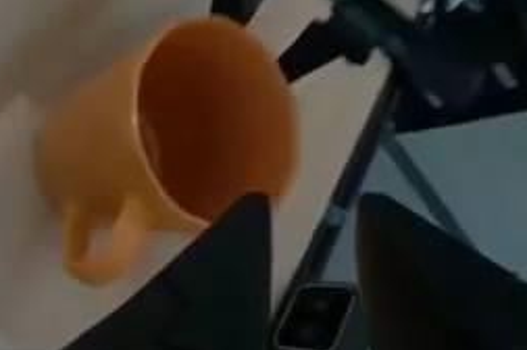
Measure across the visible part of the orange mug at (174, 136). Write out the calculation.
Physical span ~ 12.4 cm
Endpoints: (48, 198), (286, 83)
Apparent span = sqrt((286 - 48)**2 + (198 - 83)**2) = 264 px
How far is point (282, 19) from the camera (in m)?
0.460
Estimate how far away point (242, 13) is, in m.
0.332
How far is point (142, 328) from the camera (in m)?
0.063
